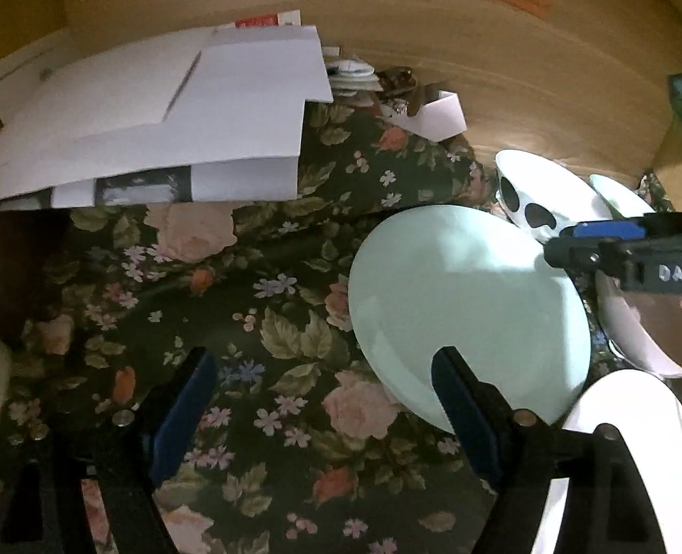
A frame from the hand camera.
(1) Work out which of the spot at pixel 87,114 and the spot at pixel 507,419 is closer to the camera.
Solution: the spot at pixel 507,419
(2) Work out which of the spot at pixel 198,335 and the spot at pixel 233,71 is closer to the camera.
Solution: the spot at pixel 233,71
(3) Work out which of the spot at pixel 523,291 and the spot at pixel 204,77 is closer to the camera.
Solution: the spot at pixel 204,77
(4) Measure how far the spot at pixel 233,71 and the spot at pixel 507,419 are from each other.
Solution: approximately 16.4 centimetres
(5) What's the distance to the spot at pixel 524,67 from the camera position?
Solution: approximately 24.2 centimetres
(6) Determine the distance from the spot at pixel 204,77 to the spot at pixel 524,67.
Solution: approximately 30.8 centimetres
